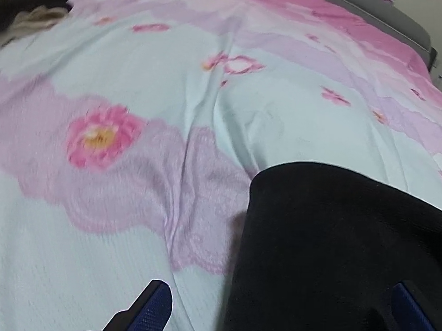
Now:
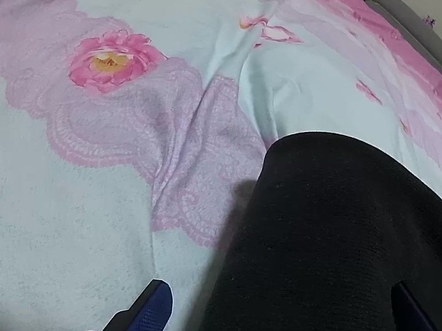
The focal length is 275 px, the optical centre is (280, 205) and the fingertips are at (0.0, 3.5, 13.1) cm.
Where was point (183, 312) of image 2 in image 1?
[211, 326]
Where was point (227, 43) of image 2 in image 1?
[195, 92]
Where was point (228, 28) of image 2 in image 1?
[194, 76]
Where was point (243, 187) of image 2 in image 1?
[238, 218]
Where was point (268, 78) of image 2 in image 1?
[239, 116]
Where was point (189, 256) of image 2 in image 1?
[207, 284]
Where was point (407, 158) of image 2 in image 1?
[385, 152]
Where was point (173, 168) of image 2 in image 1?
[177, 218]
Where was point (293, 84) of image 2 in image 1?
[262, 113]
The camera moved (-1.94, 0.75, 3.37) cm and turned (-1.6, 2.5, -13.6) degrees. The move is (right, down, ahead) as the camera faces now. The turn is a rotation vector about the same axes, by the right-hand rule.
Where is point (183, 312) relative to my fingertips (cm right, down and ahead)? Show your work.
In image 1: (211, 326)
Lens distortion: too large to triangulate
Estimated depth ≈ 11.2 cm
Right of the camera ≈ -4.4 cm
Down from the camera ≈ 4.8 cm
From the fingertips = (right, down, depth) - fingertips = (-4.4, 4.8, 11.2) - (0.0, 3.5, 13.1) = (-4.4, 1.3, -1.9) cm
Would closing now pinch that exact spot? maybe
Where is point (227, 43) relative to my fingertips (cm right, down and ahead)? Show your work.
In image 1: (195, 92)
Lens distortion: too large to triangulate
Estimated depth ≈ 23.9 cm
Right of the camera ≈ -5.4 cm
Down from the camera ≈ -16.3 cm
From the fingertips = (right, down, depth) - fingertips = (-5.4, -16.3, 23.9) - (0.0, 3.5, 13.1) = (-5.4, -19.8, 10.8) cm
Would closing now pinch that exact spot? no
